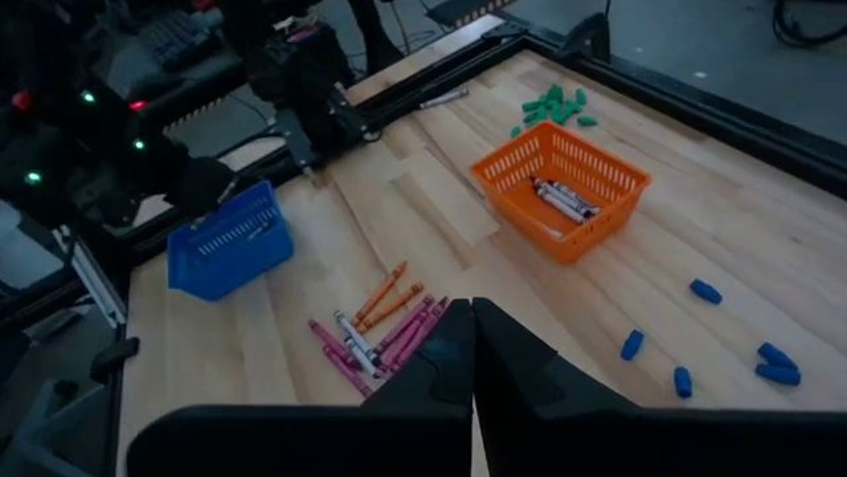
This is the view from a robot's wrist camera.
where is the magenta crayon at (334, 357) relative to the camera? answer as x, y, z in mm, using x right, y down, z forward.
(-93, 117, 433)
